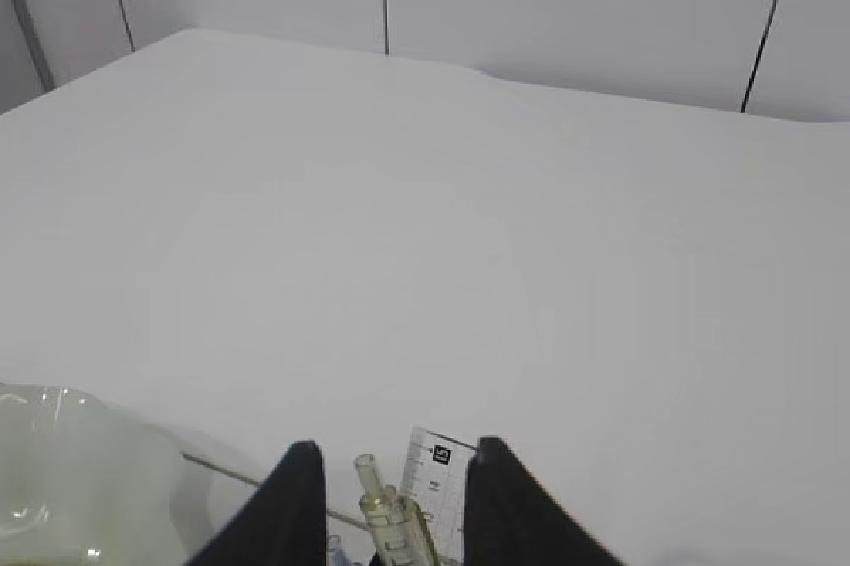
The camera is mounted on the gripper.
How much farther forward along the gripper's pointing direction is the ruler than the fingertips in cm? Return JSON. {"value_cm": 6.4}
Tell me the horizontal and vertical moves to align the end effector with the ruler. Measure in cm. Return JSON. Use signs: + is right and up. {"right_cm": 1.3, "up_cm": -5.2}
